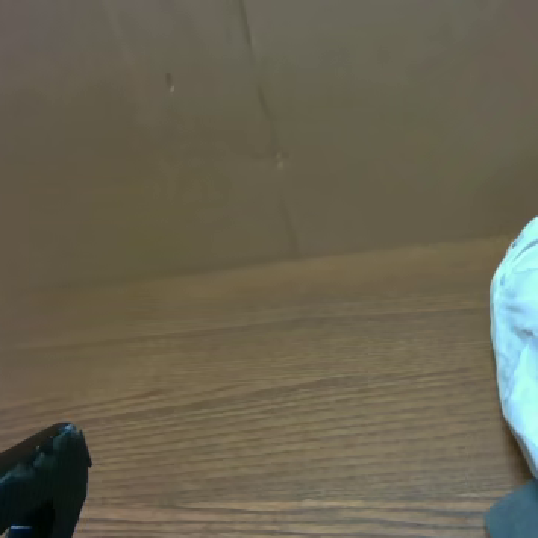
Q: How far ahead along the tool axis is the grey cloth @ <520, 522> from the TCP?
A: 10.4 cm
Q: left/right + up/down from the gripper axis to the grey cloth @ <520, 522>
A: right 10.5 cm; down 15.1 cm
